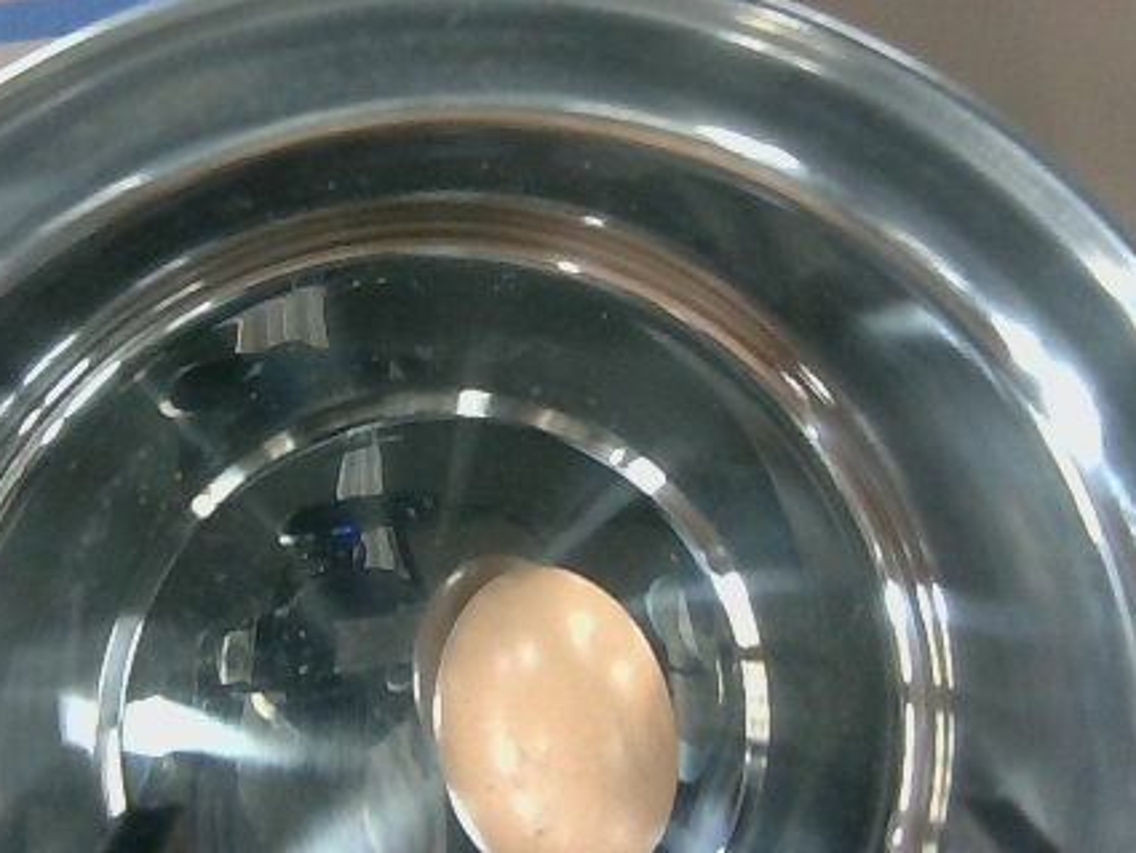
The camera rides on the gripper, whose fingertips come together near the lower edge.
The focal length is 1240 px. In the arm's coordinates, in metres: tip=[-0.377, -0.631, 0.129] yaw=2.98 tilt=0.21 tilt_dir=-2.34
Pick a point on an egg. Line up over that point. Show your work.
Egg: at (554, 728)
Going straight down, the gripper lands at: (486, 721)
Gap right in the image ~ 0.012 m
Gap up in the image ~ -0.002 m
Image right, in the arm's axes = (cos(yaw), sin(yaw)) = (cos(2.98), sin(2.98)) = (-0.987, 0.161)
Image up, in the arm's axes = (-sin(yaw), cos(yaw)) = (-0.161, -0.987)
Move = gap right * image right + gap up * image up = 0.012 * (-0.987, 0.161) + (-0.002) * (-0.161, -0.987) = (-0.012, 0.004) m
Goal = tip + move = (-0.377, -0.631) + (-0.012, 0.004) = (-0.389, -0.627) m
Length of the move = sqrt((-0.012)**2 + 0.004**2) = 0.013 m
Lined up to begin with (within 0.02 m)? 0.013 < 0.02, so yes
